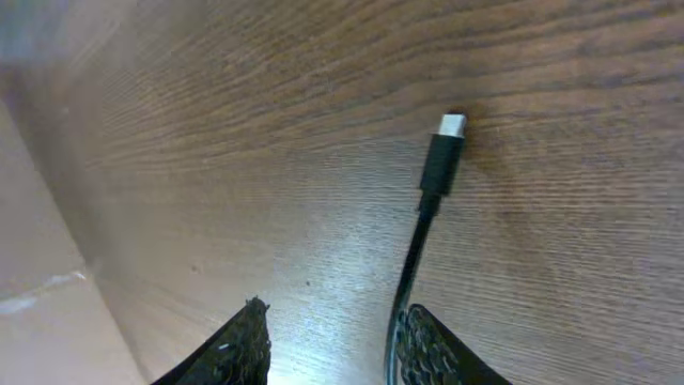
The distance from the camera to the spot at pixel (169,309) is 41.3 cm.
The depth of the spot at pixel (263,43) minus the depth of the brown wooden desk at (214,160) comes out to -6.5 cm.
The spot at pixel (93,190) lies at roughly 44.8 cm from the camera.
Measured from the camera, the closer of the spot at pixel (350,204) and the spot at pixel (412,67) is the spot at pixel (412,67).
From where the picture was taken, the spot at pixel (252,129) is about 18.3 cm away.
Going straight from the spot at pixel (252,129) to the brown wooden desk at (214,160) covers 5.2 cm.
